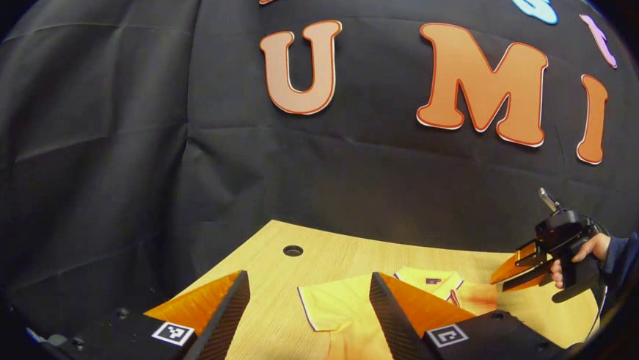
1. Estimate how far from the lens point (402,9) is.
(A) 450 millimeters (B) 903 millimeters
A
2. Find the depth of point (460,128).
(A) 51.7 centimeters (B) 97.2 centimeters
A
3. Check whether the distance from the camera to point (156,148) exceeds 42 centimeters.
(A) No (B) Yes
B
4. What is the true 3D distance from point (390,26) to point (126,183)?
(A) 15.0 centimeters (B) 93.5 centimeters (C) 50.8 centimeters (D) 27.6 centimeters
B
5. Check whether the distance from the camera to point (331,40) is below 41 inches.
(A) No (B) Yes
B
